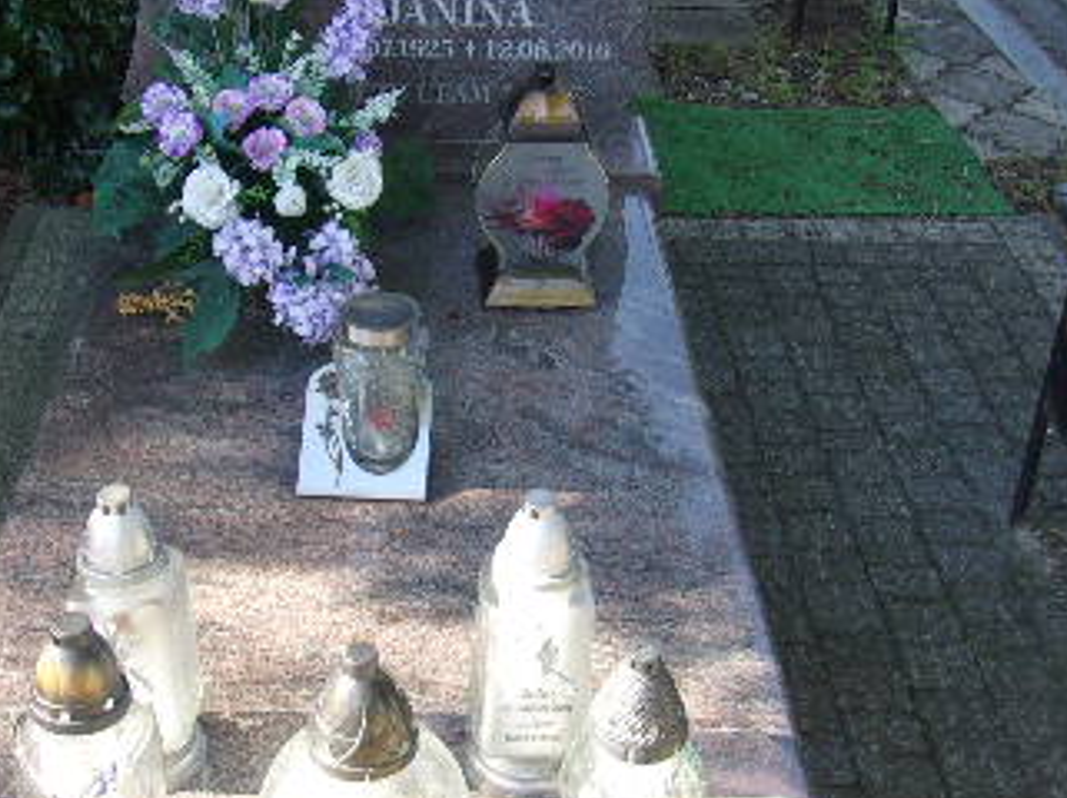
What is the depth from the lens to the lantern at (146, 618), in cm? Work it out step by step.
Opposite edges: (84, 524), (206, 755)
True size across the view ≈ 22.7 cm
Size in the image = √((206 - 84)² + (755 - 524)²) = 261 px
Focal length ≈ 1660 px
Depth = focal length · true size / size in the image = 1660 · 22.7 / 261 = 144.4 cm
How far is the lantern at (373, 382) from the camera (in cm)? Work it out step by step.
Opposite edges: (377, 288), (382, 475)
True size across the view ≈ 21.2 cm
Size in the image = √((382 - 377)² + (475 - 288)²) = 187 px
Depth = focal length · true size / size in the image = 1660 · 21.2 / 187 = 188.2 cm
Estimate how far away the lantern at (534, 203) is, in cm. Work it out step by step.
Opposite edges: (542, 67), (542, 310)
True size across the view ≈ 32.7 cm
Size in the image = 310 - 67 = 243 px
Depth = focal length · true size / size in the image = 1660 · 32.7 / 243 = 223.4 cm
